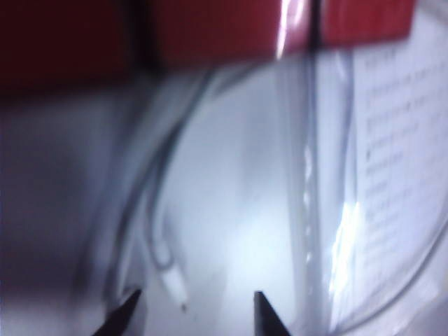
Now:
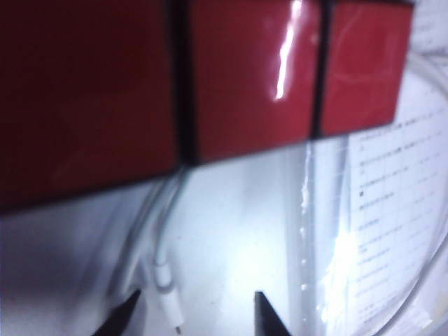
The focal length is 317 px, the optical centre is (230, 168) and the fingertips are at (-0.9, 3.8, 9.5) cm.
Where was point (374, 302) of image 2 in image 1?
[382, 271]
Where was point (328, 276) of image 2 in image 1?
[334, 245]
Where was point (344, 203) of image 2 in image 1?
[350, 165]
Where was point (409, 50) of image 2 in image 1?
out of view
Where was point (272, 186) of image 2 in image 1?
[273, 153]
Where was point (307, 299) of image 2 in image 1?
[313, 271]
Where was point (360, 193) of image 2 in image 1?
[367, 154]
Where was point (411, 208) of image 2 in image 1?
[422, 169]
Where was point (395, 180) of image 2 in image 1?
[404, 138]
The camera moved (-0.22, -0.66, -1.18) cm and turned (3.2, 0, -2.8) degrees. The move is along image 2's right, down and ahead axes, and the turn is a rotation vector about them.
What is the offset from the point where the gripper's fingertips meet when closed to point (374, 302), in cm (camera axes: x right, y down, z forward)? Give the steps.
In image 1: (382, 271)
Lens distortion: small
With the camera's turn undone = (382, 271) rotated by (-3.2, 0, 2.8) degrees = (379, 298)
Disparity in x = 379 - 374 = 5 px, too small to triangulate
Depth by eye ≈ 17.8 cm
Right of the camera ≈ 8.0 cm
Down from the camera ≈ 7.4 cm
Offset = (right, down, depth) - fingertips = (8.0, 7.4, 17.8) - (-0.9, 3.8, 9.5) = (8.9, 3.6, 8.3) cm
Would closing now pinch that exact spot? no
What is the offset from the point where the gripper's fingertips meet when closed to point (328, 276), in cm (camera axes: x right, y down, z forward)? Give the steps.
In image 1: (334, 245)
Lens distortion: small
With the camera's turn undone = (334, 245) rotated by (-3.2, 0, 2.8) degrees = (331, 269)
Disparity in y = 269 - 276 = -7 px, too small to triangulate
Depth by eye ≈ 15.2 cm
Right of the camera = (x - centre x) × depth / focal length = (328 - 230) × 15.2 / 317 = 4.7 cm
Down from the camera = (y - centre y) × depth / focal length = (276 - 168) × 15.2 / 317 = 5.2 cm
Offset = (right, down, depth) - fingertips = (4.7, 5.2, 15.2) - (-0.9, 3.8, 9.5) = (5.6, 1.4, 5.7) cm
Would closing now pinch that exact spot? no
